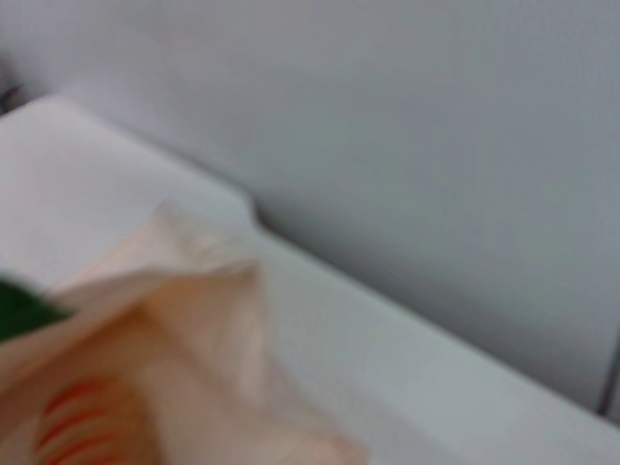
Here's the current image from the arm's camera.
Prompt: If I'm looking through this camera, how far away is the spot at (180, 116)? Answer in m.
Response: 0.531 m

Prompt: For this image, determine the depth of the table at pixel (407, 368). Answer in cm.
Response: 38.9 cm

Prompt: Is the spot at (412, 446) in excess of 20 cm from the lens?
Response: Yep

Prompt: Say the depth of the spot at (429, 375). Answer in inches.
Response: 15.1 in

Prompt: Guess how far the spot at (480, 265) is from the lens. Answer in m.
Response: 0.389 m

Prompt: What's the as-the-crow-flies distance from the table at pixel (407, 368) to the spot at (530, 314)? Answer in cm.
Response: 8.8 cm

